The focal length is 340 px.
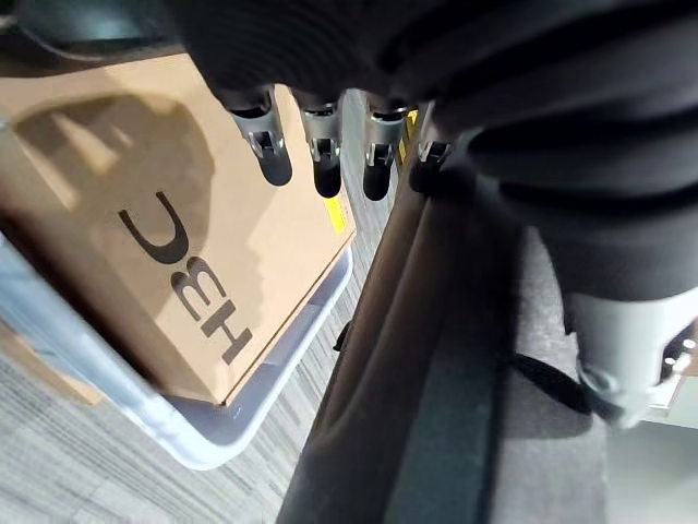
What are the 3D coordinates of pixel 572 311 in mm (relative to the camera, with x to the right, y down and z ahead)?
(50, 7, 77)

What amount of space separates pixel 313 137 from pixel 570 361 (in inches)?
5.01

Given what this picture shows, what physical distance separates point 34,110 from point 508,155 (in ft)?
0.88

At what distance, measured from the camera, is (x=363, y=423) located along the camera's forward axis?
0.397 feet

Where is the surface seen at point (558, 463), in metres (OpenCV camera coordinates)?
(0.061, 0.055, 0.102)

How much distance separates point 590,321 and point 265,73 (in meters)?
0.09

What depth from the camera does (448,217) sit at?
0.473 ft

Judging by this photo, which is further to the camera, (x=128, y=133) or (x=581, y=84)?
(x=128, y=133)

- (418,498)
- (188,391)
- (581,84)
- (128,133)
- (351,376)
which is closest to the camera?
(581,84)

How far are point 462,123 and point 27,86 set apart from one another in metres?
0.26

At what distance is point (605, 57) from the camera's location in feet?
0.14

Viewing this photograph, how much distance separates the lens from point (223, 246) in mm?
314

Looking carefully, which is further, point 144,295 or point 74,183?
point 144,295

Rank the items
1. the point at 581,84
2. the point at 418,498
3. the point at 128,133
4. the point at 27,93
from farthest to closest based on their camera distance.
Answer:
the point at 128,133
the point at 27,93
the point at 418,498
the point at 581,84

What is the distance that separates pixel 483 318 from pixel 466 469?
5.0cm

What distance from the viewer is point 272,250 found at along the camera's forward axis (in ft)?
1.20

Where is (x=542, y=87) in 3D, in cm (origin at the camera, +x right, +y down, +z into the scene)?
(2.7, -2.7, 4.8)

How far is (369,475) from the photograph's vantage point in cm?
11.1

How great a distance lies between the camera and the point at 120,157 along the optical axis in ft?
0.77

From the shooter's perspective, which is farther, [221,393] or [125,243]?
[221,393]

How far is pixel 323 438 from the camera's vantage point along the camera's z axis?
119 millimetres

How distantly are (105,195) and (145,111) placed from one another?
70 mm

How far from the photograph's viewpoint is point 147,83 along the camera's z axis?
9.67 inches
